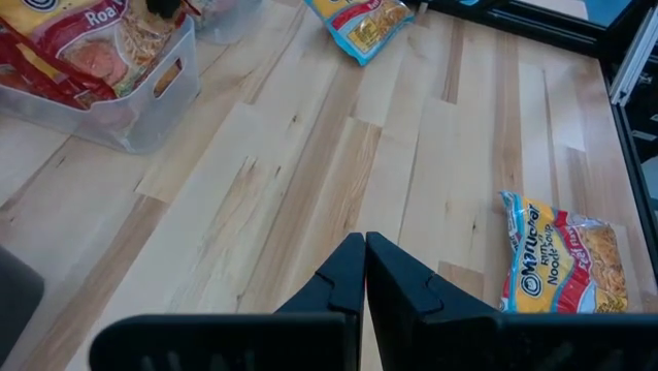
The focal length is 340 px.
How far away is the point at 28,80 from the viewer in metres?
0.29

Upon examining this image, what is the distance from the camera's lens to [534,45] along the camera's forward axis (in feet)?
1.83

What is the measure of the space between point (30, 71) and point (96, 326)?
0.22 m

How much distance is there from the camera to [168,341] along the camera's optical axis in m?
0.04

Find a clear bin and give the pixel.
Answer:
(154, 103)

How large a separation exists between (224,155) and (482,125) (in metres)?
0.33

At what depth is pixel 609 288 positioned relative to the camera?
0.29 m

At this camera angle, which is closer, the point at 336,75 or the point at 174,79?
the point at 174,79

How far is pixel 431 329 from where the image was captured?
0.174 feet

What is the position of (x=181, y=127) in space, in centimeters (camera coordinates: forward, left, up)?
(37.1, 16.4, 6.4)

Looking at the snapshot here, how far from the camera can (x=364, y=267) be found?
0.268 feet

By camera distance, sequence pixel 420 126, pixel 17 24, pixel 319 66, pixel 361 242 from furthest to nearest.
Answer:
1. pixel 319 66
2. pixel 420 126
3. pixel 17 24
4. pixel 361 242

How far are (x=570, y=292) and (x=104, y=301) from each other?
397 millimetres

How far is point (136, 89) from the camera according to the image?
0.964 feet

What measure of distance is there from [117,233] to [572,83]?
643 millimetres

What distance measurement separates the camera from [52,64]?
275 mm

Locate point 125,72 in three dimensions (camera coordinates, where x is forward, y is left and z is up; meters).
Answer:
(0.293, 0.179, 0.099)

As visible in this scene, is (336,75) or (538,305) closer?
(538,305)
